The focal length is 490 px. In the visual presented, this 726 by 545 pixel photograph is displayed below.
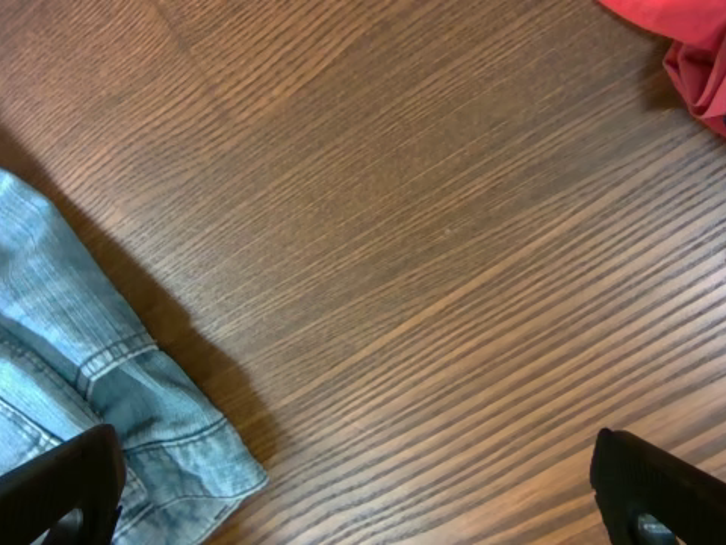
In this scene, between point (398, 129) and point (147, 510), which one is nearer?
point (398, 129)

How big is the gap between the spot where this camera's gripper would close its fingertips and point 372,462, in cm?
18.1

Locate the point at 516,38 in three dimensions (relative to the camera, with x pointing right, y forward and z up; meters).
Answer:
(0.068, 0.214, 0.103)

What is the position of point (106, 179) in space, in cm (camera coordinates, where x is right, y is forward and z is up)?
(-13.0, 24.8, 4.7)

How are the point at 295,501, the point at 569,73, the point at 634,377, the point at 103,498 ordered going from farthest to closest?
the point at 295,501, the point at 634,377, the point at 569,73, the point at 103,498

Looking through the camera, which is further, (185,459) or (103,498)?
(185,459)

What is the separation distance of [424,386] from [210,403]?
109 mm

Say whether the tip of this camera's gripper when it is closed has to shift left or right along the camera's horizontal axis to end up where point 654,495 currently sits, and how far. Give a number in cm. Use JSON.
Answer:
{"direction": "right", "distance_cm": 4.5}

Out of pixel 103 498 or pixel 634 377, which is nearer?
pixel 103 498

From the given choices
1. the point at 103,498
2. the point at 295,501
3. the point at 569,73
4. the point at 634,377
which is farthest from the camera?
the point at 295,501

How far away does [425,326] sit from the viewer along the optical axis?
9.64 inches

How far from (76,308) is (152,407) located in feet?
0.20

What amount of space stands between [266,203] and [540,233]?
0.433ft

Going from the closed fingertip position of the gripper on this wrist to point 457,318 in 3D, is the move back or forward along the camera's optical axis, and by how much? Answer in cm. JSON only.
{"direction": "forward", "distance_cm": 14.7}

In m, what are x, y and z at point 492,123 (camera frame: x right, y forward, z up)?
(0.059, 0.222, 0.068)

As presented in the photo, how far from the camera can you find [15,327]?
0.785 feet

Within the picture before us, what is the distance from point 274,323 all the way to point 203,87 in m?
0.12

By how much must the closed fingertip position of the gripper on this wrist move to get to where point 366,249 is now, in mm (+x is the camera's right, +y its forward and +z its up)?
(1, 146, 46)

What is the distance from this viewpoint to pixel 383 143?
229 millimetres

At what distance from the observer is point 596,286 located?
232mm

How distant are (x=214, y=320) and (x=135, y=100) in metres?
0.12

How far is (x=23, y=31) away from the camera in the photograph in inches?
9.34

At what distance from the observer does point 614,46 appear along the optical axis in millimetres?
210

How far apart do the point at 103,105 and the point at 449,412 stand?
23.2 cm

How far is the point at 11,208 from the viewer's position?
23.8cm

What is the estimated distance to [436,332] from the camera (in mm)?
245

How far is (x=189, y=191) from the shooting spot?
0.24 meters
